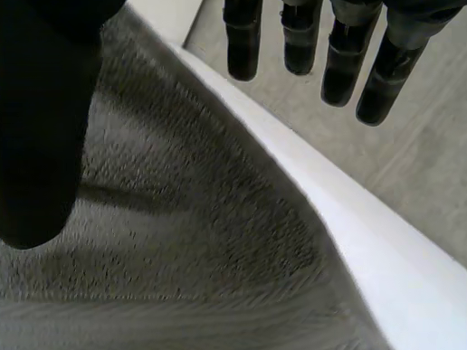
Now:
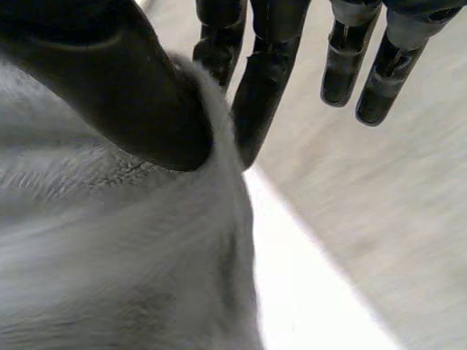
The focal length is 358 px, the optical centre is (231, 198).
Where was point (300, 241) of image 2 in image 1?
[442, 251]
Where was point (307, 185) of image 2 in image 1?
[437, 177]
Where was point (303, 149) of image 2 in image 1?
[423, 132]
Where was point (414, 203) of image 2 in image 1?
out of view
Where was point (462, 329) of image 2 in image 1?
out of view
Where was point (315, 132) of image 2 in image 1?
[438, 108]
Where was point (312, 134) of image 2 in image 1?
[434, 111]
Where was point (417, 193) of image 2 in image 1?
out of view
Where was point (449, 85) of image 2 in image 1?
out of view
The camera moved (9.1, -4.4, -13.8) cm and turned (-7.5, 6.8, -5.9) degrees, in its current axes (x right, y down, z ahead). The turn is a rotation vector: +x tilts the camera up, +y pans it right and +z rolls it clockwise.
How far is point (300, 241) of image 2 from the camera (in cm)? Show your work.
Same point in image 1: (442, 251)
Lens distortion: small
Corrected for the turn = (442, 251) rotated by (7.5, -6.8, 5.9) degrees = (382, 220)
Parallax in x = 382 − 300 = 82 px
Pixels from centre = 382 − 231 = 151 px
Depth = (focal length × move right − pixels from centre × move ahead) ÷ parallax = (358 × 9.1 − 151 × (-13.8)) ÷ 82 = (3257.8 − (-2083.8)) ÷ 82 = 5341.6 ÷ 82 = 65.1 cm
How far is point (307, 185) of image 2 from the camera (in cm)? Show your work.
Same point in image 1: (437, 177)
Lens distortion: small
Corrected for the turn = (437, 177) rotated by (7.5, -6.8, 5.9) degrees = (389, 150)
Parallax in x = 389 − 307 = 82 px
Pixels from centre = 389 − 231 = 158 px
Depth = (focal length × move right − pixels from centre × move ahead) ÷ parallax = (358 × 9.1 − 158 × (-13.8)) ÷ 82 = (3257.8 − (-2180.4)) ÷ 82 = 5438.2 ÷ 82 = 66.3 cm
